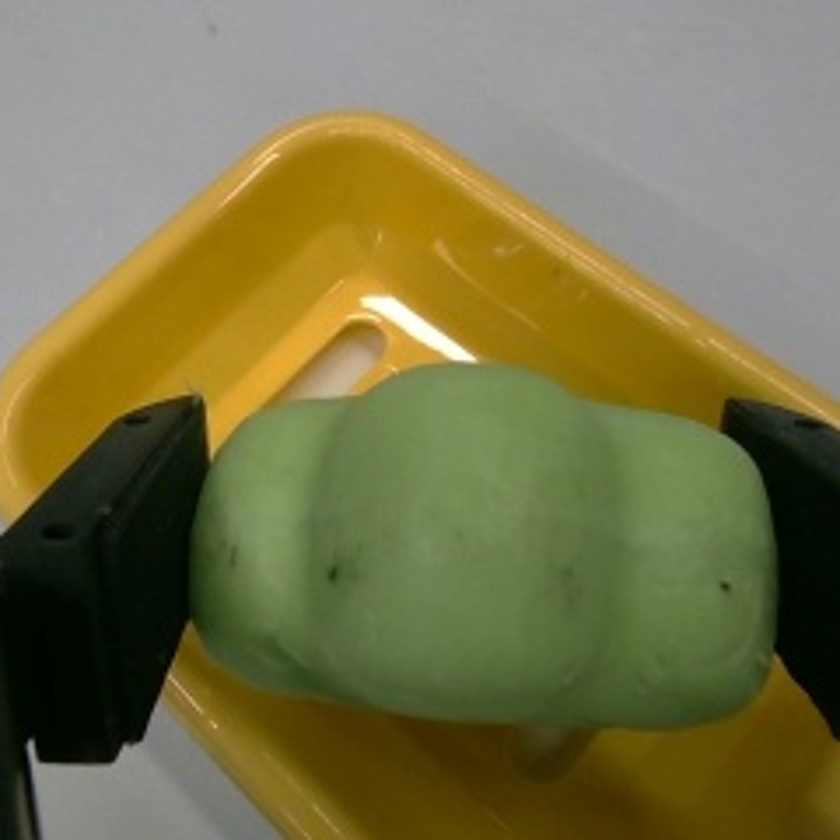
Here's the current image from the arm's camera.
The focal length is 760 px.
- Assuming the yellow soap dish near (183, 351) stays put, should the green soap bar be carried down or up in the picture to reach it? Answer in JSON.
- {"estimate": "up"}
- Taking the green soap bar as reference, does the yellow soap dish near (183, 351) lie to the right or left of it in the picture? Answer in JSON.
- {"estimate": "left"}
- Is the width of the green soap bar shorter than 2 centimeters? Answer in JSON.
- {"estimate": false}
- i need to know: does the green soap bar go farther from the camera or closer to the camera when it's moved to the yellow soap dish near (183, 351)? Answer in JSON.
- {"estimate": "farther"}
